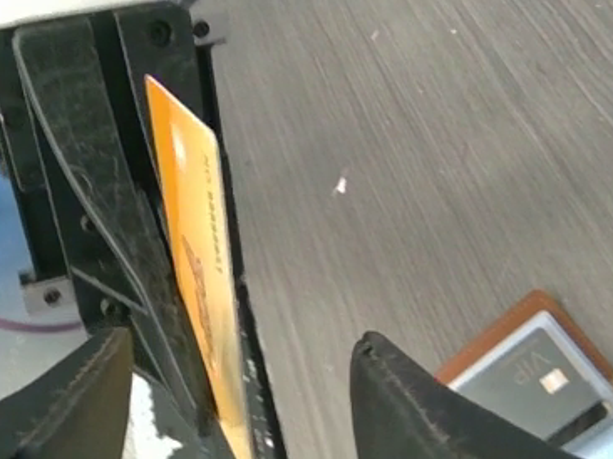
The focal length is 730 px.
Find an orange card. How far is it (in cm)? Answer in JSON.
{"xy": [188, 148], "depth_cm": 15.9}
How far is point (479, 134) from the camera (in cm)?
44.3
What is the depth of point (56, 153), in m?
0.204
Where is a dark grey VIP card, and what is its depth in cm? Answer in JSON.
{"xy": [533, 389], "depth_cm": 35.4}
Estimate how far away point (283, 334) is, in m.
0.500
